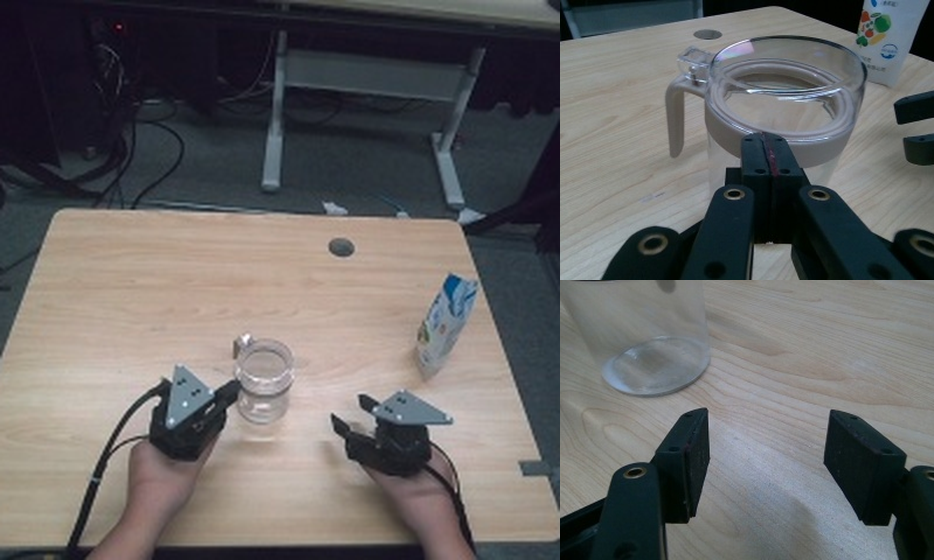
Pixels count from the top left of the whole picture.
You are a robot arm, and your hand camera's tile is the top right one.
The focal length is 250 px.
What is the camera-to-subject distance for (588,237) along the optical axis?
0.160 m

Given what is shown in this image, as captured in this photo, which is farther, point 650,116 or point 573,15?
point 573,15

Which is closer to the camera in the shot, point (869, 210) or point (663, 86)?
point (869, 210)

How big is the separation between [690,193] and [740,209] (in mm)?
137

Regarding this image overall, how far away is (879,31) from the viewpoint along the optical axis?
0.313 m

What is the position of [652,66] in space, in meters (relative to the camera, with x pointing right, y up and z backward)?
(-0.129, 0.101, -0.340)

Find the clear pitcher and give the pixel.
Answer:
[781,110]

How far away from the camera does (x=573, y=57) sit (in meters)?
0.340

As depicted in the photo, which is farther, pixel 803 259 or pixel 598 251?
pixel 598 251

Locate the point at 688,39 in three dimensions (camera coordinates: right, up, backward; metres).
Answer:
(-0.097, 0.168, -0.418)

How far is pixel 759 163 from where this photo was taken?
0.285 ft

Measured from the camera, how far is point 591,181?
7.60 inches

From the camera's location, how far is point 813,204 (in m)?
0.068

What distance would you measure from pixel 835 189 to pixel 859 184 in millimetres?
23

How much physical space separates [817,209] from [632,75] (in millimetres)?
317

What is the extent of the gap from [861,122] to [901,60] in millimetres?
111

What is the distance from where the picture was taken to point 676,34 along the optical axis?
42.8 cm

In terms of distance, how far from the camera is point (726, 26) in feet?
1.556
